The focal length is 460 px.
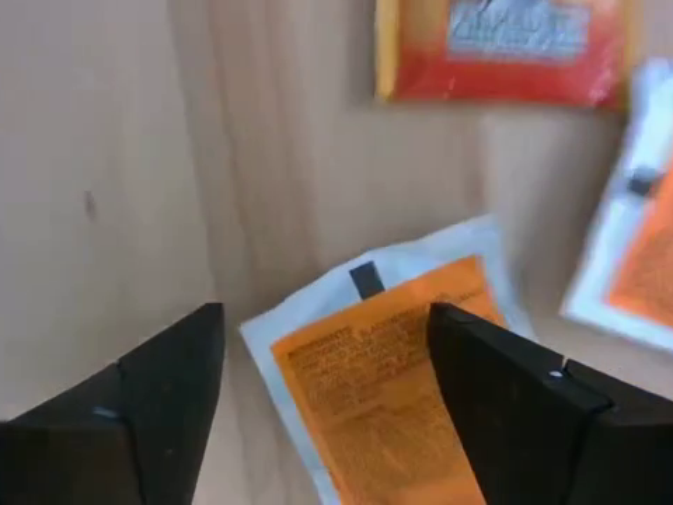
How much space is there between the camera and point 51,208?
10.0cm

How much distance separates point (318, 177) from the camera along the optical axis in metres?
0.11

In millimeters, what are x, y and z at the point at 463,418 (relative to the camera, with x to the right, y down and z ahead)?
(25, 34, 95)

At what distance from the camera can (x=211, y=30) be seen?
10.3cm

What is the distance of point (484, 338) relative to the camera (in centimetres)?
8.9

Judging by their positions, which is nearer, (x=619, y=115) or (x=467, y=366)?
(x=467, y=366)

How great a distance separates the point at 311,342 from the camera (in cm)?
10.3

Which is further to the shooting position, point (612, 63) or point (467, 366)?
point (612, 63)

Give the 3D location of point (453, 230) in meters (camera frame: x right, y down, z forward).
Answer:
(0.027, -0.005, 0.111)

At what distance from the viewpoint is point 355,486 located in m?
0.11

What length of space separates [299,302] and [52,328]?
0.192 ft

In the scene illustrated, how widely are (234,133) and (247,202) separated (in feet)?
0.05

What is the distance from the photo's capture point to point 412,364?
107 mm

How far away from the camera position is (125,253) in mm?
102

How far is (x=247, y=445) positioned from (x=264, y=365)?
23mm

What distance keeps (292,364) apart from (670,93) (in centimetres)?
10.7
